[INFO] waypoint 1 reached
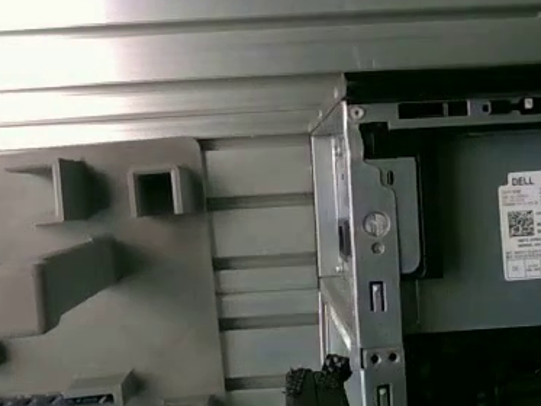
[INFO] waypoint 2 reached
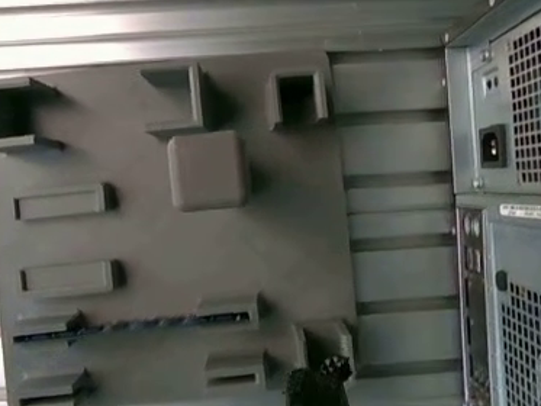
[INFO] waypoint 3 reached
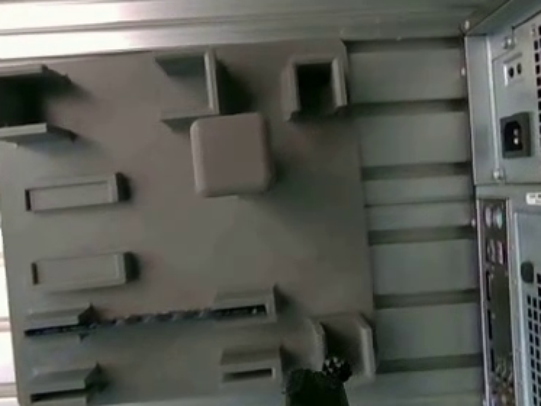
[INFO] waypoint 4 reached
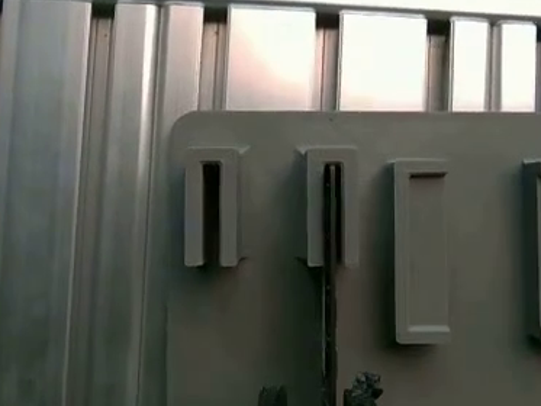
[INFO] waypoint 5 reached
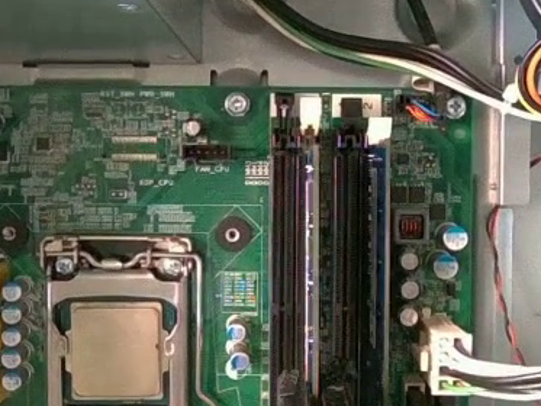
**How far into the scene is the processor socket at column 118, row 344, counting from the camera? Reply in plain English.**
The camera depth at the processor socket at column 118, row 344 is 19.2 cm.

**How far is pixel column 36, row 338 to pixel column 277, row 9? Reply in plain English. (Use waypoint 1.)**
A straight line from pixel column 36, row 338 to pixel column 277, row 9 would be 26.7 cm long.

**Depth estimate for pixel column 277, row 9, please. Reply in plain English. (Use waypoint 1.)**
The distance between the lens and pixel column 277, row 9 is 37.8 cm.

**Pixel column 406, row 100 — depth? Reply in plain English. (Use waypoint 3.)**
Looking through the camera, pixel column 406, row 100 is about 35.4 cm away.

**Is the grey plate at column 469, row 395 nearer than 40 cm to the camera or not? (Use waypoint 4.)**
Yep.

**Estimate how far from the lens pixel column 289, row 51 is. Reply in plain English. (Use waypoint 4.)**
Pixel column 289, row 51 sits 19.7 cm from the camera.

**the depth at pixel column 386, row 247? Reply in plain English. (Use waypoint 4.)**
The camera depth at pixel column 386, row 247 is 19.1 cm.

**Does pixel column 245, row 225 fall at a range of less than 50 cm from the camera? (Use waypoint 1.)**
Yep.

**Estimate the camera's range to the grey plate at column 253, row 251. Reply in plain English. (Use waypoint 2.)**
The grey plate at column 253, row 251 has a depth from the camera of 35.6 cm.

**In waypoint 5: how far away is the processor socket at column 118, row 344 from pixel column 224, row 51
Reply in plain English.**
The distance of pixel column 224, row 51 from the processor socket at column 118, row 344 is about 10.6 cm.

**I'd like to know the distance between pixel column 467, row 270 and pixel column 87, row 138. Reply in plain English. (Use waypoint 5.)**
Taking depth into account, pixel column 467, row 270 and pixel column 87, row 138 are 13.5 cm apart.

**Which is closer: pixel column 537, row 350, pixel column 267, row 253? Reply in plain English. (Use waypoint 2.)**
In the comparison between pixel column 537, row 350 and pixel column 267, row 253, the closer to the camera is pixel column 537, row 350.

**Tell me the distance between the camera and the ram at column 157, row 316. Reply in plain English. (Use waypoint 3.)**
Looking through the camera, the ram at column 157, row 316 is about 34.0 cm away.

